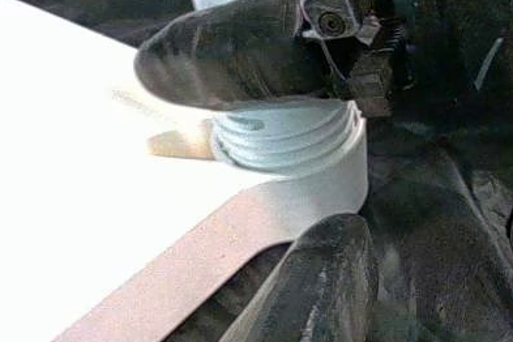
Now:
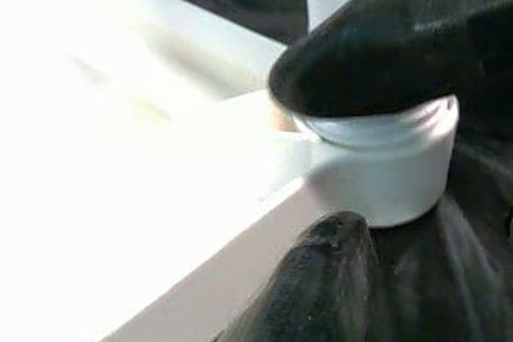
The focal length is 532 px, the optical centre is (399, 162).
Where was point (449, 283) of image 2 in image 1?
hidden
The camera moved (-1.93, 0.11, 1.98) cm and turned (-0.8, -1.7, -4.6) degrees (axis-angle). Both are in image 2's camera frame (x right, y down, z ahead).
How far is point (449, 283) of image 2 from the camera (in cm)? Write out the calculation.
Match in image 1: hidden, so can't triangulate
Depth: about 13.6 cm
